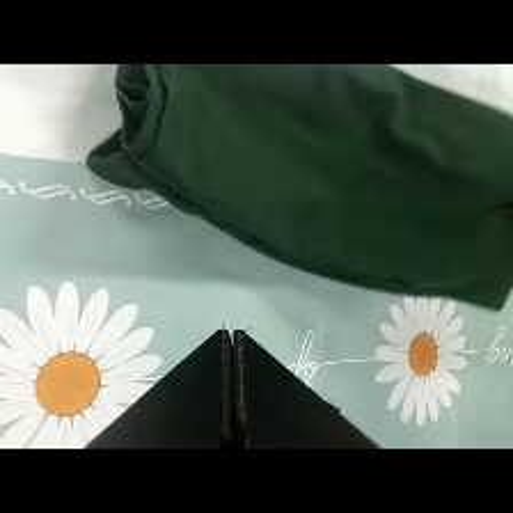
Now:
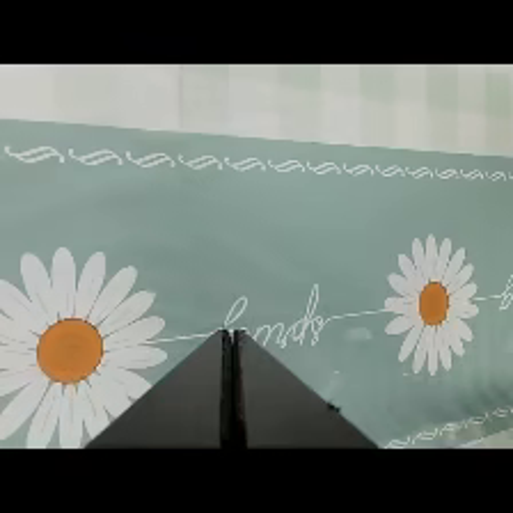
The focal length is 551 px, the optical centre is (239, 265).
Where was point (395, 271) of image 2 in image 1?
[386, 320]
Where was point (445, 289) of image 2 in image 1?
[434, 341]
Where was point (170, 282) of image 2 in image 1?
[169, 321]
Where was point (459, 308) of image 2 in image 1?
[447, 359]
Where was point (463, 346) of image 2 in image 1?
[451, 399]
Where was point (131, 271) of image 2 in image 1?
[133, 308]
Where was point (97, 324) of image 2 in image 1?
[96, 358]
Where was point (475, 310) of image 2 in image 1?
[463, 362]
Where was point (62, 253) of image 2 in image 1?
[68, 287]
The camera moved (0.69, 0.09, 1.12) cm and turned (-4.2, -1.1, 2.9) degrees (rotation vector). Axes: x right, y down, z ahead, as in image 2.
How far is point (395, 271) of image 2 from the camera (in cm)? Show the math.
In image 1: (386, 320)
Lens distortion: small
With the camera's turn undone = (386, 320) rotated by (4.2, 1.1, -2.9) degrees = (398, 272)
Shift in x = 398 - 395 = 3 px, too small to triangulate
Estimated depth: about 46.5 cm
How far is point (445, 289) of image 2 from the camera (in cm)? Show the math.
In image 1: (434, 341)
Lens distortion: small
With the camera's turn undone = (434, 341) rotated by (4.2, 1.1, -2.9) degrees = (447, 290)
Shift in x = 447 - 445 = 2 px, too small to triangulate
Estimated depth: about 49.8 cm
